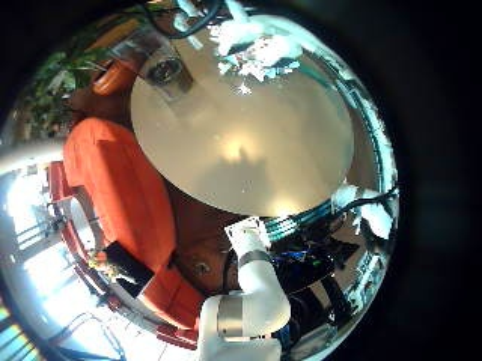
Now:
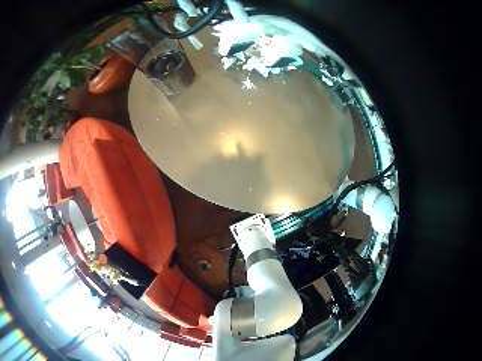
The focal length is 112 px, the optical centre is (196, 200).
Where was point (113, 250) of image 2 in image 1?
[113, 248]
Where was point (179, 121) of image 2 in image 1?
[179, 125]
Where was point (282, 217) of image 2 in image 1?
[277, 220]
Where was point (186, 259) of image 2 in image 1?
[184, 260]
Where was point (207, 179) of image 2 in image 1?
[203, 182]
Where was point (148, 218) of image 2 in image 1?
[148, 219]
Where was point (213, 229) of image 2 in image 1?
[212, 231]
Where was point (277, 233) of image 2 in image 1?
[273, 236]
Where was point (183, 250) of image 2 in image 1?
[181, 251]
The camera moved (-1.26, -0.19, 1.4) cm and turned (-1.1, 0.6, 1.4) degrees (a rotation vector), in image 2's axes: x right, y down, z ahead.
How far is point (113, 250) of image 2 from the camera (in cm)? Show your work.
Same point in image 1: (113, 248)
Lens distortion: too large to triangulate
Depth by eye: about 61.2 cm
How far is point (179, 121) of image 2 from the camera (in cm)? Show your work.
Same point in image 1: (179, 125)
Lens distortion: too large to triangulate
Depth by eye: about 27.0 cm
